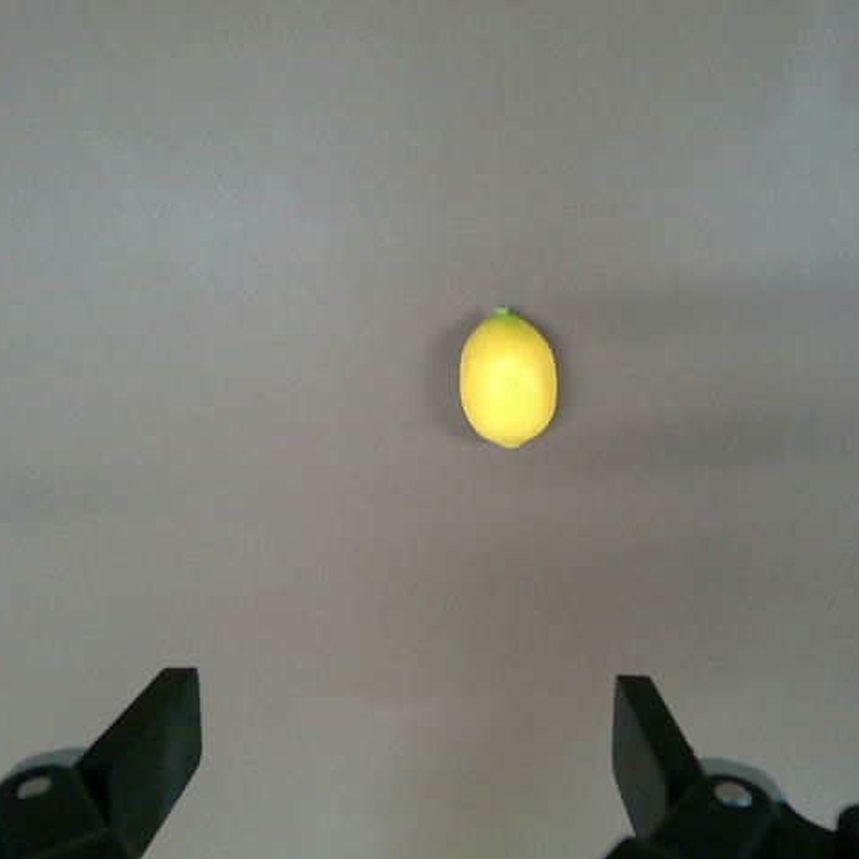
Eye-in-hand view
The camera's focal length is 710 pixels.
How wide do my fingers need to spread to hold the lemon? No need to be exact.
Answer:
Roughly 0.06 meters.
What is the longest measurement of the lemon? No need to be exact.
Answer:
Roughly 0.09 meters.
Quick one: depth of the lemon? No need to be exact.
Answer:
Roughly 0.46 meters.
